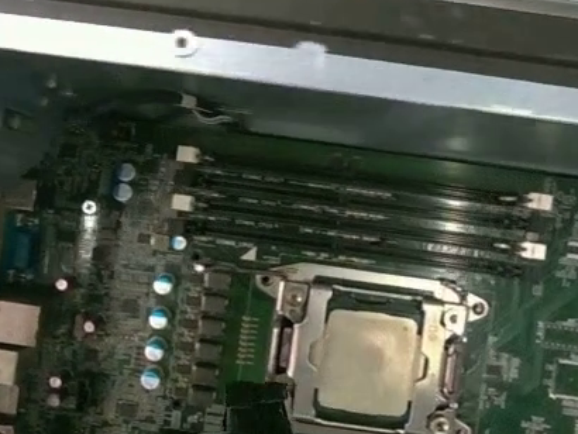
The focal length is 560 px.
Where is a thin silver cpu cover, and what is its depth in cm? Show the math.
Position in the image: (368, 364)
Edge pixels: (309, 357), (418, 369)
Size in pixels = sqrt((418 - 309)**2 + (369 - 357)**2) = 110 px
Actual size ~ 4.7 cm
Depth = focal length * actual size / size in pixels = 560 * 4.7 / 110 = 23.9 cm
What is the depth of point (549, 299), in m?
0.245
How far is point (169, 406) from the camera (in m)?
0.248
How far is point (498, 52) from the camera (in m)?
0.098
